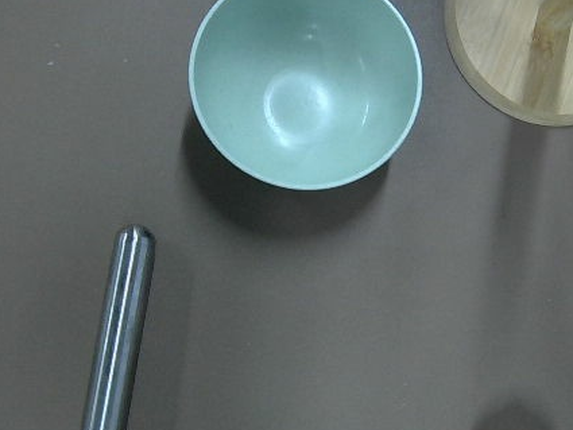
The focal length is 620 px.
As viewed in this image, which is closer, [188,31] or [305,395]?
[305,395]

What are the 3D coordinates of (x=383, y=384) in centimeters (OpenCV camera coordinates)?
(6.1, 10.7, 38.7)

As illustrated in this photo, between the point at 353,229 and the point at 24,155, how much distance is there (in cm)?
21.3

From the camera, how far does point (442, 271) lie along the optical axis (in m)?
0.397

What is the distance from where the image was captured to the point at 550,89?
15.92 inches

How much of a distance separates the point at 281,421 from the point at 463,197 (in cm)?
18.4

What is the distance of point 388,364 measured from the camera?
389mm

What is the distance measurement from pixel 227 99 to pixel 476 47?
169 mm

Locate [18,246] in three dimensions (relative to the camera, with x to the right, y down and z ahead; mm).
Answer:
(-165, 19, 400)

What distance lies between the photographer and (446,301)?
395mm

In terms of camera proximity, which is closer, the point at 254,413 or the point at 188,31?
the point at 254,413

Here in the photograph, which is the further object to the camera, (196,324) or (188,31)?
(188,31)

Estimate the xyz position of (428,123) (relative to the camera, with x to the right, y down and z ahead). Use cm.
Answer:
(9.5, -6.1, 41.1)

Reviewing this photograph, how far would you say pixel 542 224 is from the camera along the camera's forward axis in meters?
0.402

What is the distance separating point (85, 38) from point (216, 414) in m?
0.255

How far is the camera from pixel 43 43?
419 mm

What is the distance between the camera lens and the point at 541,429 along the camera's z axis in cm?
38.3

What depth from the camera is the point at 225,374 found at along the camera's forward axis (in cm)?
38.8

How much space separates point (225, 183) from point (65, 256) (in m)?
0.108

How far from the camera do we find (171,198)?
404mm

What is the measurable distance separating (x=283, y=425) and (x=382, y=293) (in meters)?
0.102
